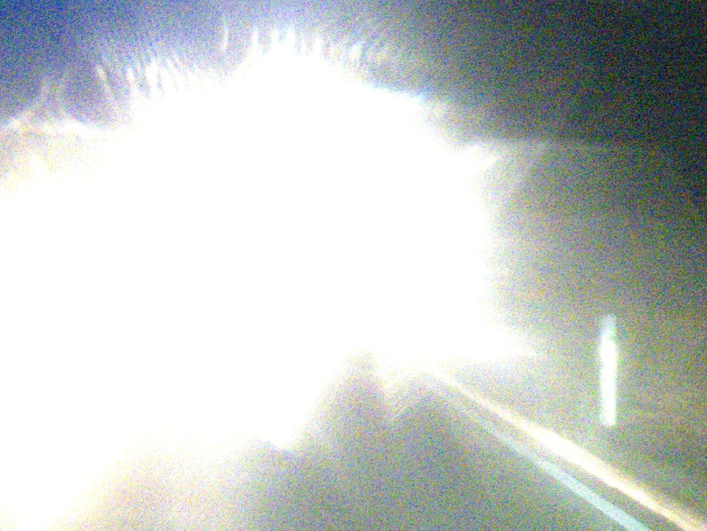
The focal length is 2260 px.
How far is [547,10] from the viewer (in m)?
47.3

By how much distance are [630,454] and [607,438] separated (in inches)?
63.1

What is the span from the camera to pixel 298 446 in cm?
1846

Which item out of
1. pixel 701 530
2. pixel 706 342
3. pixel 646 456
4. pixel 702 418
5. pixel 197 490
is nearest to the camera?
pixel 701 530

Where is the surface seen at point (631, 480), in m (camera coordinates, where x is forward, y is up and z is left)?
(16.03, -1.52, -1.98)

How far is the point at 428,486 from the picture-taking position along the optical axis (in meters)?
15.7

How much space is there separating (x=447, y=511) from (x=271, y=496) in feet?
4.70

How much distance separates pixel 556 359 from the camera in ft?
106

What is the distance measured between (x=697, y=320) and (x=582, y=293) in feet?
48.5

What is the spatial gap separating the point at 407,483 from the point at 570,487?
3.81 ft

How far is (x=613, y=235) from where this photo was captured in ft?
145

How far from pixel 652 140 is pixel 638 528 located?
30.4 m

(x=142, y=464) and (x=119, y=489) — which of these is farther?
(x=142, y=464)

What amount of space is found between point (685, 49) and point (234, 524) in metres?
27.8

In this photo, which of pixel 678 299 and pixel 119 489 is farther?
pixel 678 299

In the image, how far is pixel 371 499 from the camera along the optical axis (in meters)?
14.7

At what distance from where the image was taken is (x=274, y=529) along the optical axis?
1301 centimetres

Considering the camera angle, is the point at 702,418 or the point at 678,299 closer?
the point at 702,418

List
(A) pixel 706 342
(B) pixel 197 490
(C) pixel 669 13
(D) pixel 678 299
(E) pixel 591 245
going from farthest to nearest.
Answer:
(E) pixel 591 245, (C) pixel 669 13, (D) pixel 678 299, (A) pixel 706 342, (B) pixel 197 490

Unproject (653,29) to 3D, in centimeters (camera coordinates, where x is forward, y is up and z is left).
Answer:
(3968, 412, -527)

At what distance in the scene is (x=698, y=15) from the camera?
33624 mm

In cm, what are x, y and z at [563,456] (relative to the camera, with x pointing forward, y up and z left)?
(1816, -153, -169)

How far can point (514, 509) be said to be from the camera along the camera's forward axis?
1418cm
